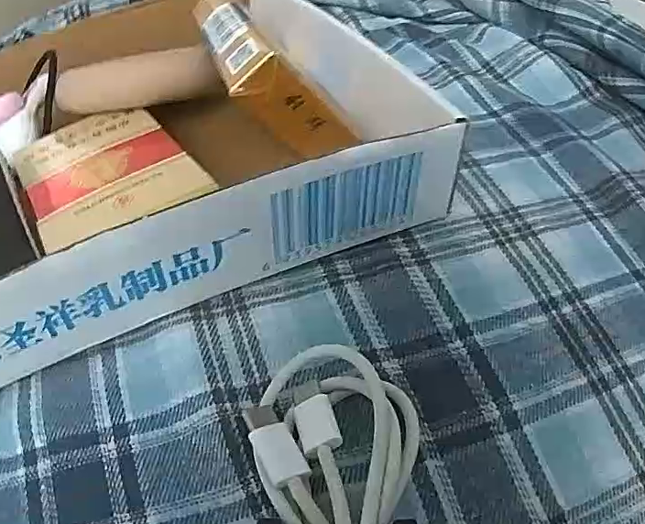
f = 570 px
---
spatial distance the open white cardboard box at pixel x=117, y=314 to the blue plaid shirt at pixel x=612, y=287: 6.2 inches.
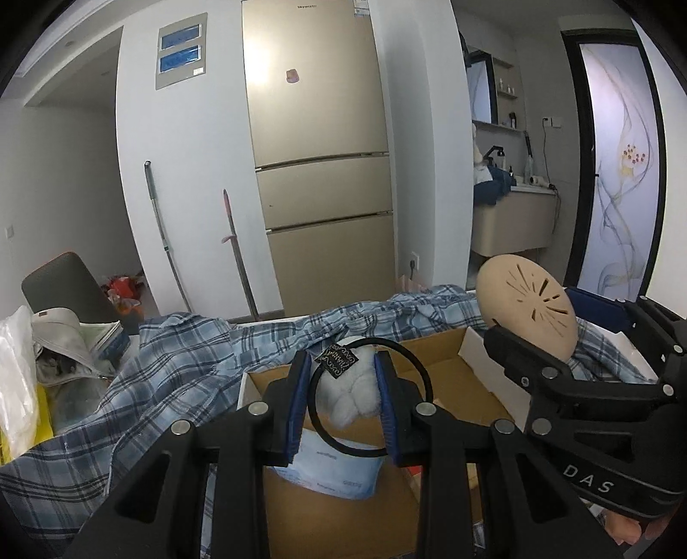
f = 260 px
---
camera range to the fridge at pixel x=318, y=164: 35.6 inches.
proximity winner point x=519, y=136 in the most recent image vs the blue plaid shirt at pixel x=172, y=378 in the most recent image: The blue plaid shirt at pixel x=172, y=378 in the most recent image.
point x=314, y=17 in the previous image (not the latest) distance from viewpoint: 9.2 inches.
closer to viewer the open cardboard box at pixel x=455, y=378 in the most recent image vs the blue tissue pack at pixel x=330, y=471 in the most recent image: The blue tissue pack.
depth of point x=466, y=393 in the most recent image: 9.1 inches.
